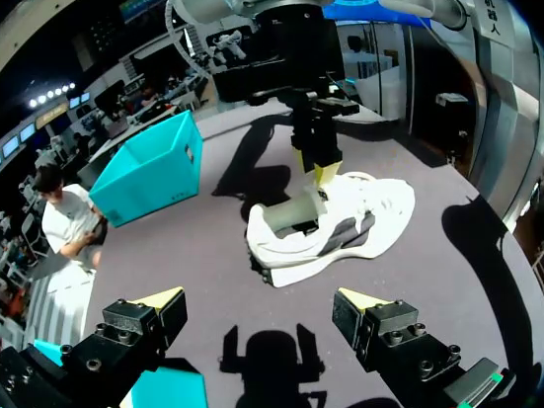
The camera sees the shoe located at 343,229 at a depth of 25.4 cm.
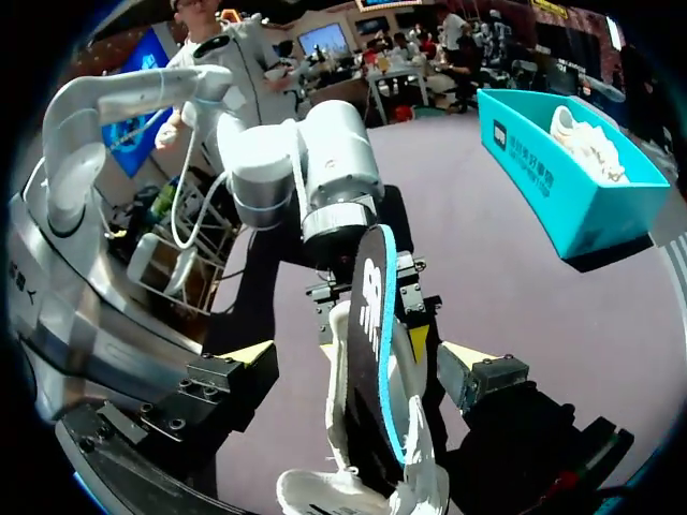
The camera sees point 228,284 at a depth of 43.1 cm.
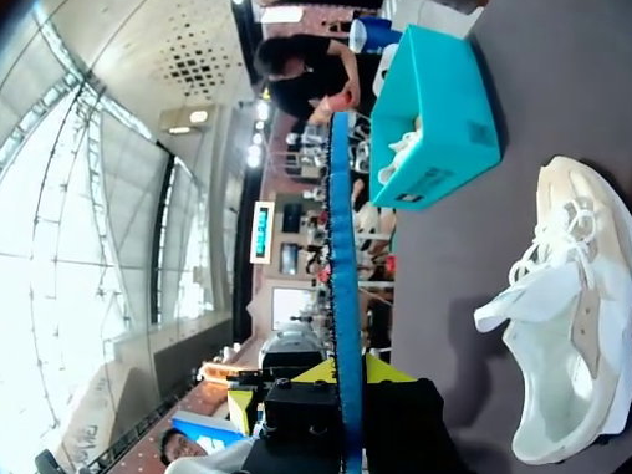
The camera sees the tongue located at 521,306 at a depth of 11.1 cm.
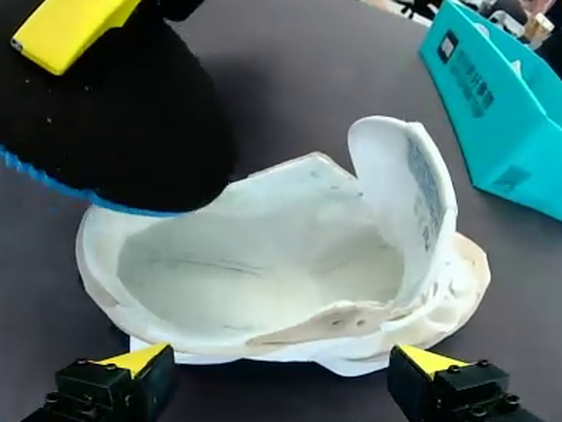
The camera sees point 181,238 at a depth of 16.9 cm.
